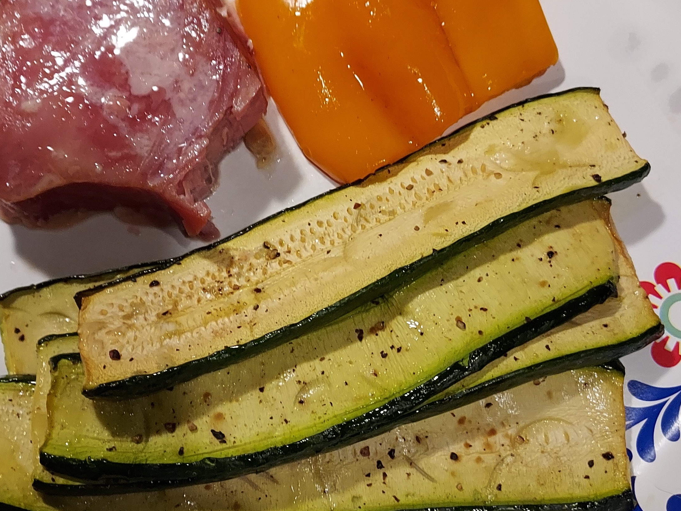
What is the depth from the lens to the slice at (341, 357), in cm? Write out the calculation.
Opposite edges: (39, 451), (617, 276)
Real size across the view ≈ 13.1 cm
Size in pixels = √((617 - 39)² + (451 - 276)²) = 604 px
Focal length ≈ 870 px
Depth = focal length × real size / size in pixels = 870 × 13.1 / 604 = 18.9 cm
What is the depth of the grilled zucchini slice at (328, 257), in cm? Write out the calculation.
Opposite edges: (82, 363), (618, 124)
Real size across the view ≈ 12.9 cm
Size in pixels = √((618 - 82)² + (363 - 124)²) = 587 px
Depth = focal length × real size / size in pixels = 870 × 12.9 / 587 = 19.1 cm
